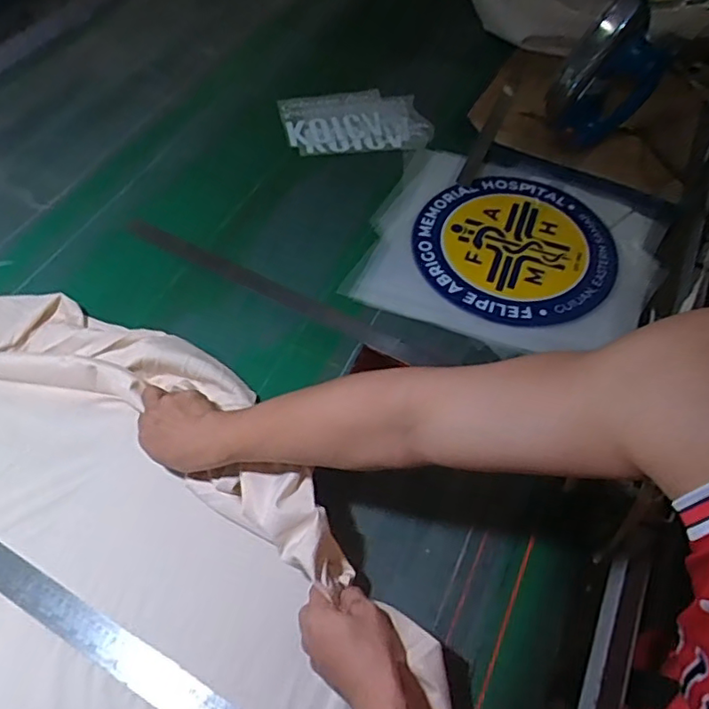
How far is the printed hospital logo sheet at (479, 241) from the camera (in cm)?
87.7
